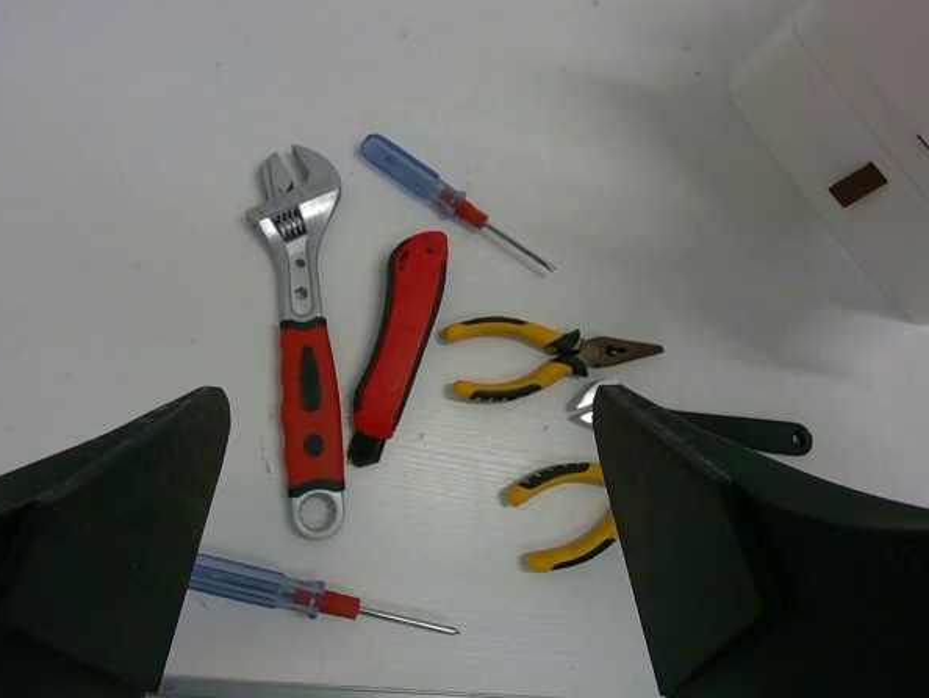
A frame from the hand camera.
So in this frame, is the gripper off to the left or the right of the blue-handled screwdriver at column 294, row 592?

Right.

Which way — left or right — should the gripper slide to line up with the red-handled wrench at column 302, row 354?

Left.

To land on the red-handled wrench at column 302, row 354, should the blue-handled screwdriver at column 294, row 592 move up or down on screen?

Up.

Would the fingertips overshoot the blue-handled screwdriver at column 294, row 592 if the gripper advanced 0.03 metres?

Yes.

